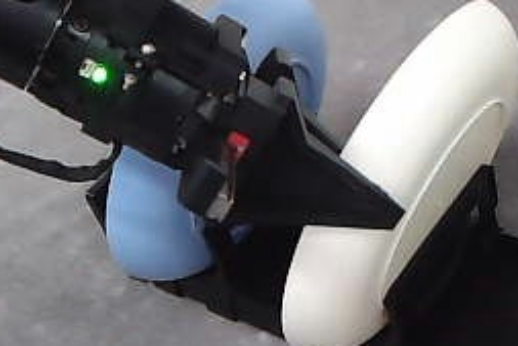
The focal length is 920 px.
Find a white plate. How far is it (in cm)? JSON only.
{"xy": [435, 123], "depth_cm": 41.1}
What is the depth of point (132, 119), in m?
0.383
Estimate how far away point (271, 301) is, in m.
0.549
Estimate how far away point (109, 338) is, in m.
0.595
